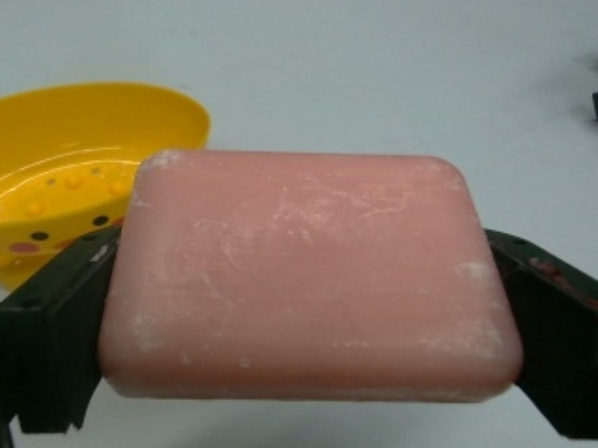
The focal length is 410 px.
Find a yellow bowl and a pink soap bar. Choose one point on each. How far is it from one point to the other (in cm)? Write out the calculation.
Yellow bowl: pixel (6, 180), depth ≈ 18.2 cm
Pink soap bar: pixel (307, 288), depth ≈ 7.3 cm
Offset across the image ≈ 12.6 cm
Depth offset = 18.2 - 7.3 = 10.9 cm
Total distance = √(offset across the image² + depth offset²) = √(12.6² + 10.9²) = 16.7 cm
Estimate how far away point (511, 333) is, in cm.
7.1
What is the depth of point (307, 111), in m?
0.27
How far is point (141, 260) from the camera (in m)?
0.07
